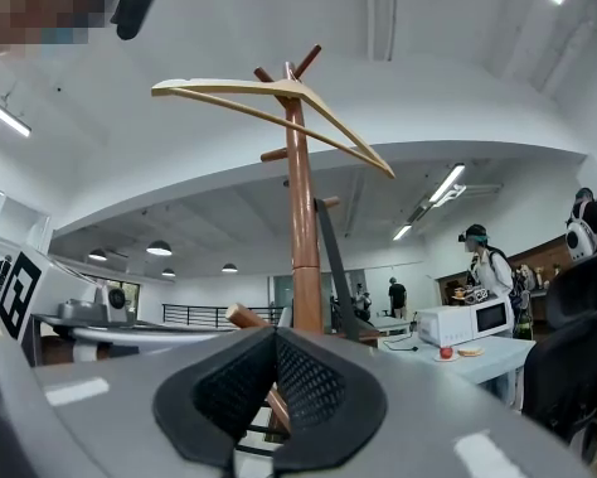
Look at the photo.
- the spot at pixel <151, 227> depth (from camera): 4.92 meters
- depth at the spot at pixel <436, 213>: 4.61 meters
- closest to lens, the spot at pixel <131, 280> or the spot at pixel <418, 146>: the spot at pixel <418, 146>
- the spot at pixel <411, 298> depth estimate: 5.87 meters
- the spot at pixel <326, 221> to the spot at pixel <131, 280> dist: 8.00 meters
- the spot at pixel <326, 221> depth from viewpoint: 0.26 meters
